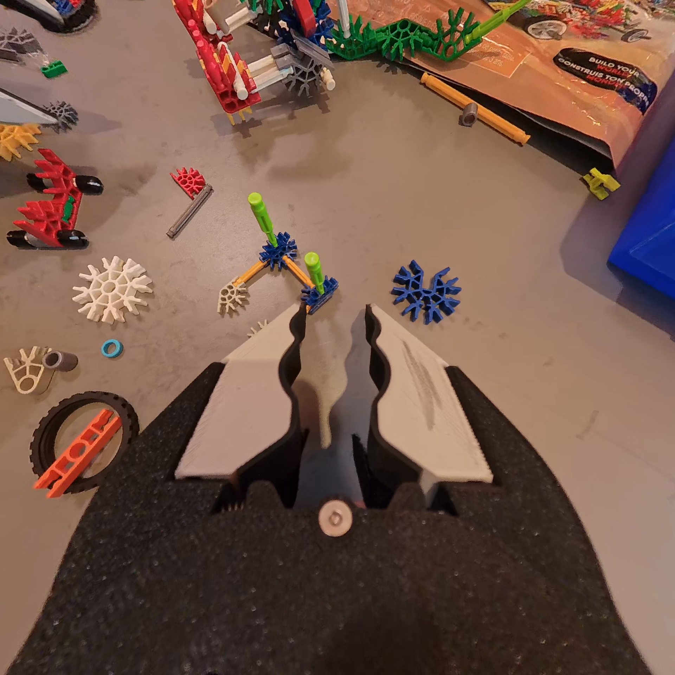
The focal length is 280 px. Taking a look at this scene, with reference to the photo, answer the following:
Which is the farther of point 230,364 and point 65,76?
point 65,76

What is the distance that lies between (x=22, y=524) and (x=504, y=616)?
0.193m

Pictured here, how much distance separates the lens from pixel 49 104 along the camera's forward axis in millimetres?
190

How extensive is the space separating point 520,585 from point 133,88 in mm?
311

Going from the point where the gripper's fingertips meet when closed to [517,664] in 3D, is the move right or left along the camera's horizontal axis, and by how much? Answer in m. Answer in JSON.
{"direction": "right", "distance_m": 0.023}

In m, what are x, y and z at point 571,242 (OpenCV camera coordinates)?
(0.144, -0.059, 0.174)

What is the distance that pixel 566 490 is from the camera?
0.138 m

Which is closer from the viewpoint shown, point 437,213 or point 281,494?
point 281,494

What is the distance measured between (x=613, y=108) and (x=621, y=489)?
224 millimetres

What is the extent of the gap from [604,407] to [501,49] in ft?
0.759

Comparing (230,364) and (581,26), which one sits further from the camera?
(581,26)

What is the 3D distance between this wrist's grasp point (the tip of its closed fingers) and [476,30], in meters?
0.195

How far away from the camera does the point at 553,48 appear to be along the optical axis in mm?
197

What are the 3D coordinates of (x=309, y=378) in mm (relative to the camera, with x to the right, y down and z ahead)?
(-15, 21, 149)

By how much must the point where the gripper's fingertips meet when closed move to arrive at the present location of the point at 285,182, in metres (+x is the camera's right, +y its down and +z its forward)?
(-0.034, -0.084, 0.028)

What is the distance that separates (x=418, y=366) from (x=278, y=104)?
21.1 cm

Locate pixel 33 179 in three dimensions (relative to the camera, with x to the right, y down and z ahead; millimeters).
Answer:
(-177, -92, 164)

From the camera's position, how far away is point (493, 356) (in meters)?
0.154

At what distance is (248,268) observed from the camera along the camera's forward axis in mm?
165

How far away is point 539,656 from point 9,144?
12.35 inches

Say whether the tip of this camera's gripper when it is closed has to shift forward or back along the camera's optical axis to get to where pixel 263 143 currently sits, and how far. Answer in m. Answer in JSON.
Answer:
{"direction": "forward", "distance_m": 0.035}

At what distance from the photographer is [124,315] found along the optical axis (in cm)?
15.5

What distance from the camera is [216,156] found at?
0.184m

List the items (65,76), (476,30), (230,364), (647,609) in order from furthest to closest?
(65,76) > (476,30) > (647,609) > (230,364)

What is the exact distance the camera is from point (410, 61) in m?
0.200

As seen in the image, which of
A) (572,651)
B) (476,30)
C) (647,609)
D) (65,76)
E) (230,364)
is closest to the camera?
(572,651)

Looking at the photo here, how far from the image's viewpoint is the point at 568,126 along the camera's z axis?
0.173 meters
